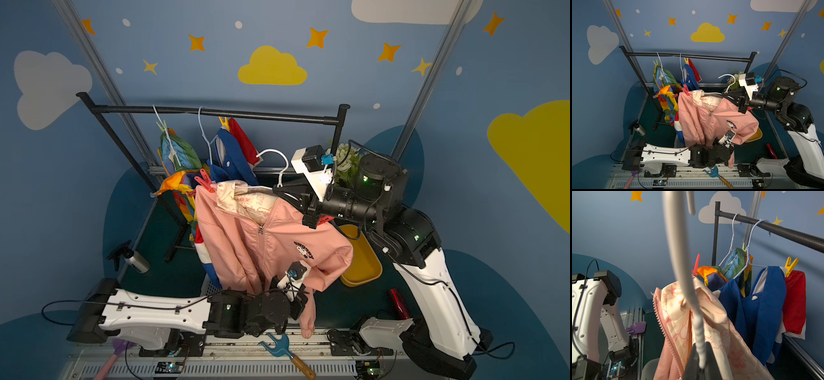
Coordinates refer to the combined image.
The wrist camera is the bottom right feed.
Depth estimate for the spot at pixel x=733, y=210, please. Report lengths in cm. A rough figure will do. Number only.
74
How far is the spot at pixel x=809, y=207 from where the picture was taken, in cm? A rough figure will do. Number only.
50
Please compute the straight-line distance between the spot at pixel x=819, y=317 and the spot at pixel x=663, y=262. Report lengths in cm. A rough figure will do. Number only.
79
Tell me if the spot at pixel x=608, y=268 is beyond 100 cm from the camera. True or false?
False.
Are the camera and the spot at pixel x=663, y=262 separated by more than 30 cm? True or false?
True.
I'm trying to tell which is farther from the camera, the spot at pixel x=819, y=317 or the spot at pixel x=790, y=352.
spot at pixel x=790, y=352
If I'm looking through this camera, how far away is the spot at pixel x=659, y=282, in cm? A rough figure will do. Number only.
80
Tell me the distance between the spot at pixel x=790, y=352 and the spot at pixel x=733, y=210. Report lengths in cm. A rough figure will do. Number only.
79
